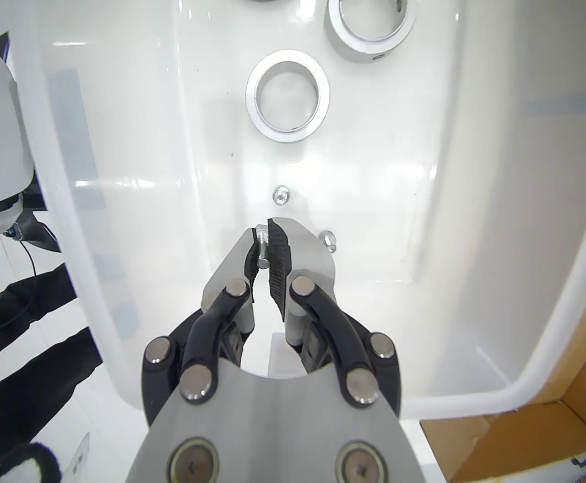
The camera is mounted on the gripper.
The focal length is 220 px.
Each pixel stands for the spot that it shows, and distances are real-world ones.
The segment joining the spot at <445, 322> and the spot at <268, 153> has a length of 8 in.
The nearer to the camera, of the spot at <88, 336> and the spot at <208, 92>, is the spot at <208, 92>.
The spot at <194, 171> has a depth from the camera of 6 in.
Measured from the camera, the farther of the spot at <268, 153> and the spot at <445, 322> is the spot at <445, 322>.
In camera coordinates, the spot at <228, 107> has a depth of 6 in.
